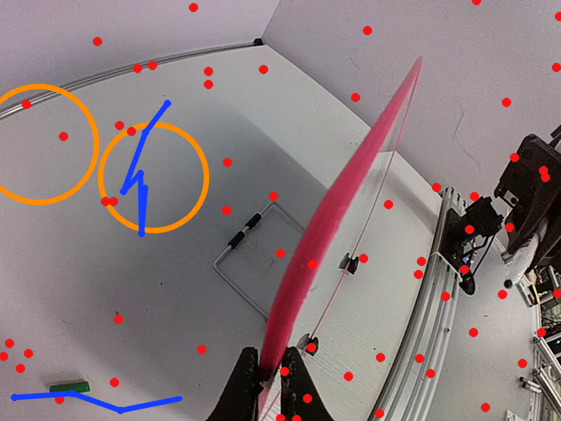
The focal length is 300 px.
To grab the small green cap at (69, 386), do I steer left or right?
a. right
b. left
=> b. left
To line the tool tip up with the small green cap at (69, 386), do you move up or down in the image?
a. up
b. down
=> b. down
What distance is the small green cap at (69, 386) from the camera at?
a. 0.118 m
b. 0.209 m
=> b. 0.209 m
